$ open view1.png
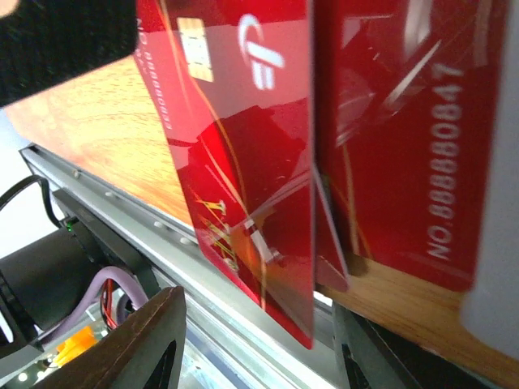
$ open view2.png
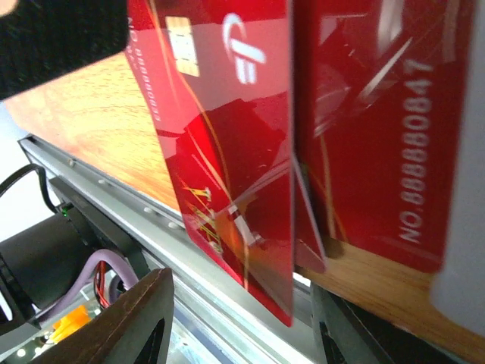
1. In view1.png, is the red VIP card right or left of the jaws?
right
